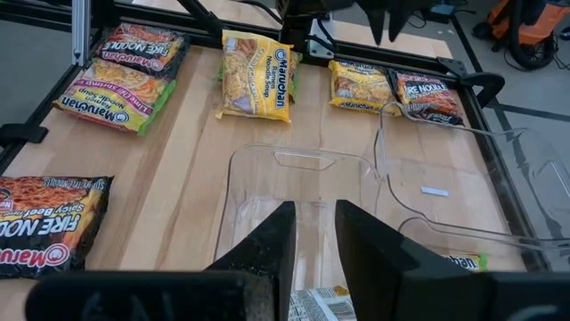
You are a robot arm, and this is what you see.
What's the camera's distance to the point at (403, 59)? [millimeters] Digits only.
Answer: 618
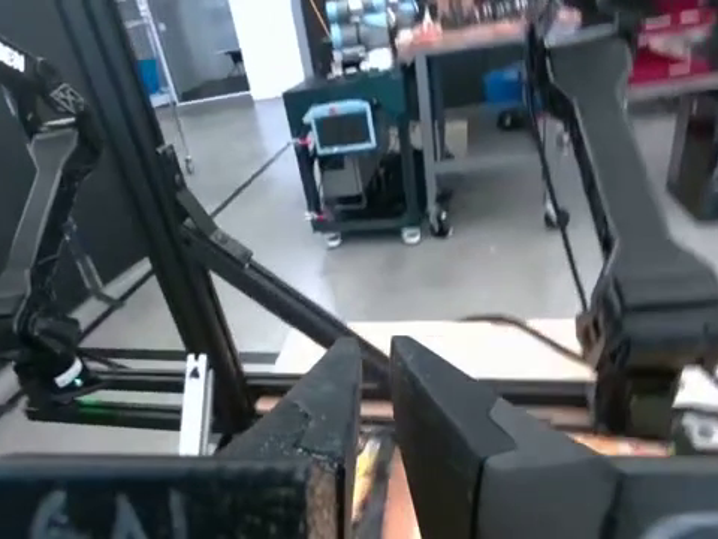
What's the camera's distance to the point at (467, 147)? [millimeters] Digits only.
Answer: 2708
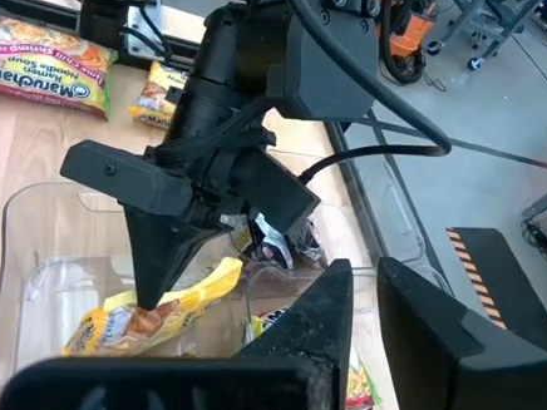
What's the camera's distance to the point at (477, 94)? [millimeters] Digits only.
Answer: 3407
